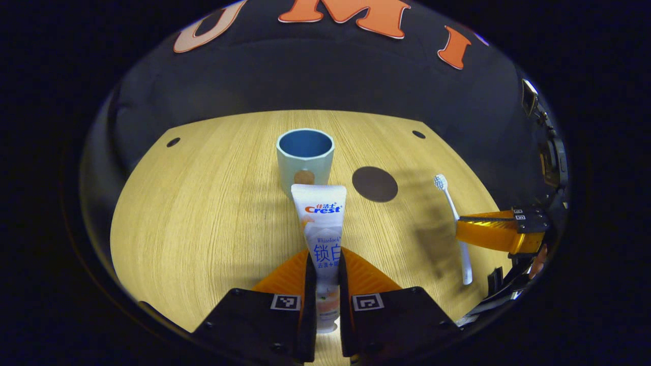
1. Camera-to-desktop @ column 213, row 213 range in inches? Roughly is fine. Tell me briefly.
Maybe 9 inches.
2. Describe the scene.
A fisheye view shows a light wooden table against a dark backdrop with large orange letters. A gripper in front holds a tube of toothpaste near a mug, while another gripper on the right is by a toothbrush. A dark round disc also sits on the tabletop.
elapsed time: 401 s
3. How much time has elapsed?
401 s
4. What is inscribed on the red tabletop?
The tabletop is light wood, not red.
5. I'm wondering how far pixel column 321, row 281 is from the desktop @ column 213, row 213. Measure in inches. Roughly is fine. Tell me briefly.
9 inches
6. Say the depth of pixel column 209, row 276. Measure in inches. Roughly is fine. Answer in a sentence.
It's about 6 inches away.
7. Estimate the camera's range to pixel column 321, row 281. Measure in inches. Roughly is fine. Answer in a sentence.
The depth is 4 inches.
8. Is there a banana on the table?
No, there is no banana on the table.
